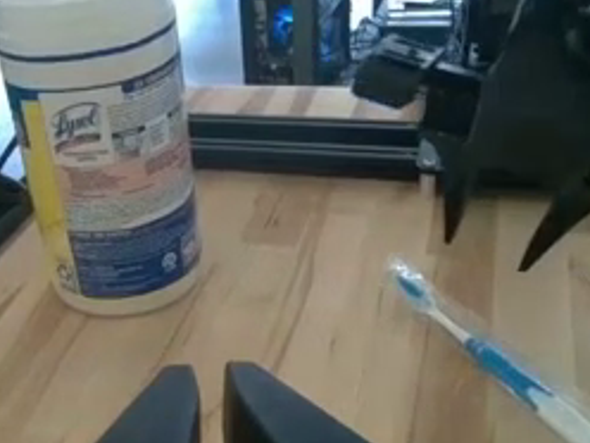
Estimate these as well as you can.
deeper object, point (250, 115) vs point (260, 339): point (250, 115)
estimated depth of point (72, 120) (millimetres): 420
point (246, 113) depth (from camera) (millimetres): 764
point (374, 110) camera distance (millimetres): 746
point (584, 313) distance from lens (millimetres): 493
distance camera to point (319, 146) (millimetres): 664
